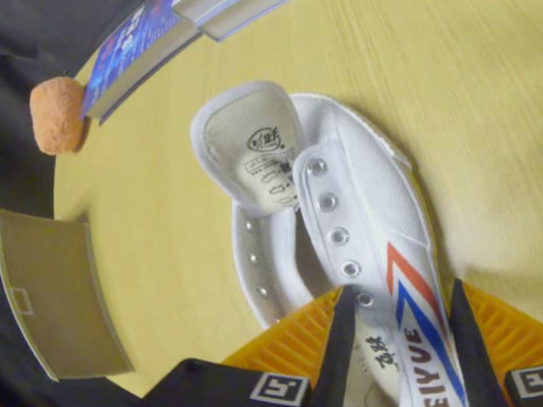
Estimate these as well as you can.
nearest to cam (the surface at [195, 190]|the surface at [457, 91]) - the surface at [457, 91]
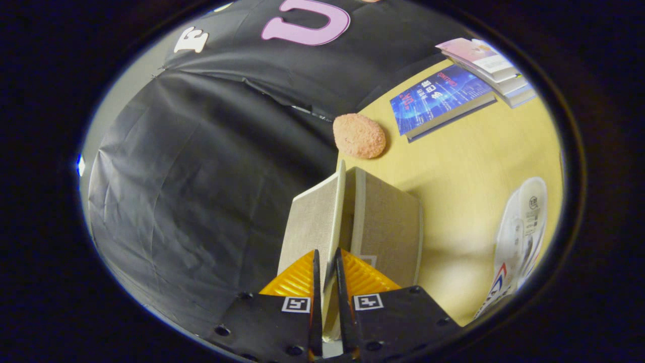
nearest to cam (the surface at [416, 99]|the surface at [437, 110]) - the surface at [437, 110]
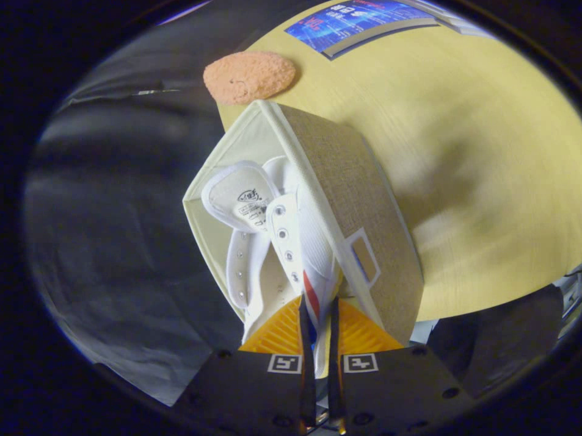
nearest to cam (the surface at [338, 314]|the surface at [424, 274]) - the surface at [338, 314]
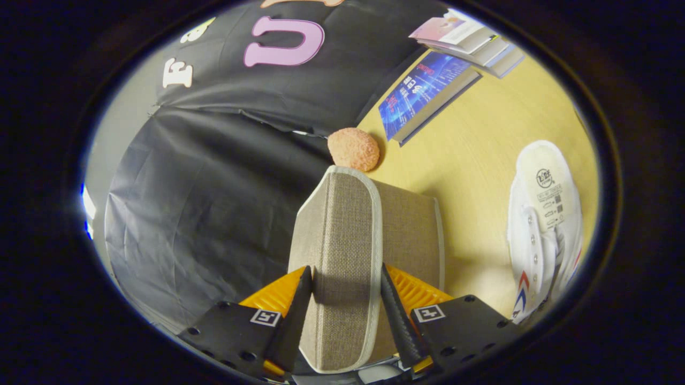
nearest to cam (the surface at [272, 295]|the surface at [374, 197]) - the surface at [272, 295]
